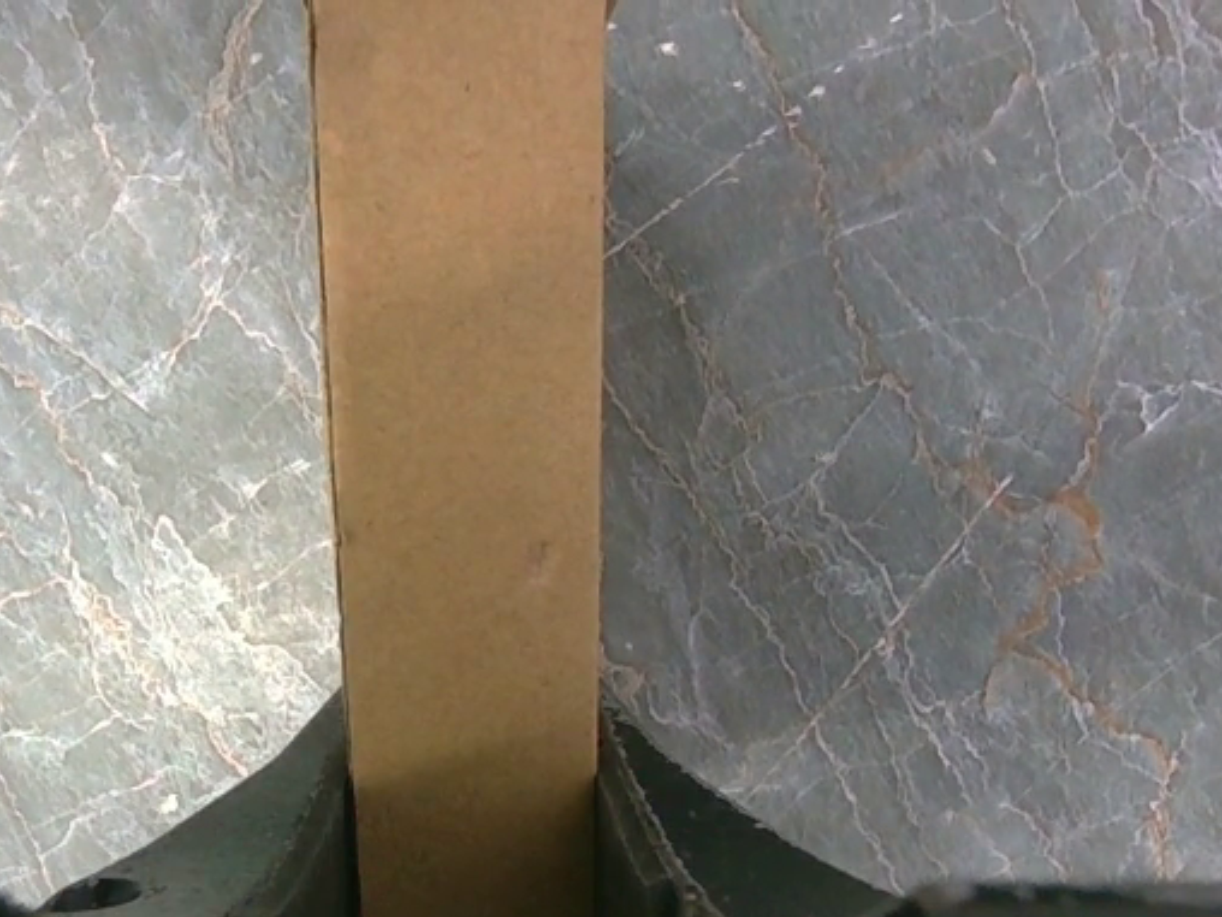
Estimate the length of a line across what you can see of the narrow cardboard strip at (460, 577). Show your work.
Actual span ≈ 2.4 cm
Opposite edges: (340, 577), (597, 577)
Span in pixels = 597 − 340 = 257 px
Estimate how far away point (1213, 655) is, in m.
0.18
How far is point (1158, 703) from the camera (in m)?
0.18
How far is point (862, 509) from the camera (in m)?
0.18
